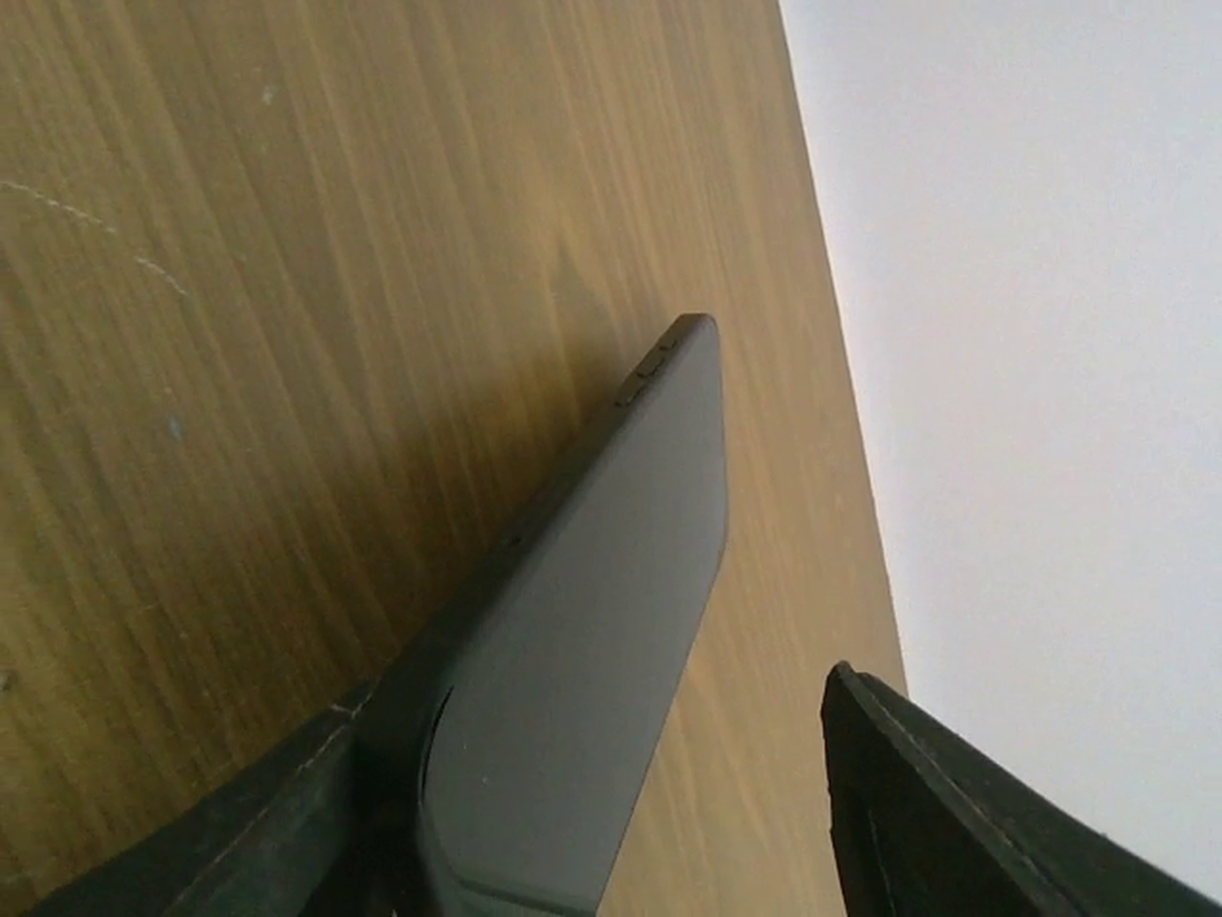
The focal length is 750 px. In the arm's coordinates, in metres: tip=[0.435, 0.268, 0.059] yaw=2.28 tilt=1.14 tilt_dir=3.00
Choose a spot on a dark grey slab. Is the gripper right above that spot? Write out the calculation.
Dark grey slab: at (592, 650)
Spot straight below the gripper: (541, 711)
Error right in the picture ~ 0.021 m
Error up in the picture ~ 0.007 m
Picture right, in the arm's axes = (cos(yaw), sin(yaw)) = (cos(2.28), sin(2.28)) = (-0.651, 0.759)
Picture up, in the arm's axes = (-sin(yaw), cos(yaw)) = (-0.759, -0.651)
Move = error right * picture right + error up * picture up = 0.021 * (-0.651, 0.759) + 0.007 * (-0.759, -0.651) = (-0.019, 0.011) m
Target = tip + move = (0.435, 0.268) + (-0.019, 0.011) = (0.416, 0.279) m
Length of the move = sqrt((-0.019)**2 + 0.011**2) = 0.022 m
Lined up (within 0.02 m)? 0.022 >= 0.02, so no
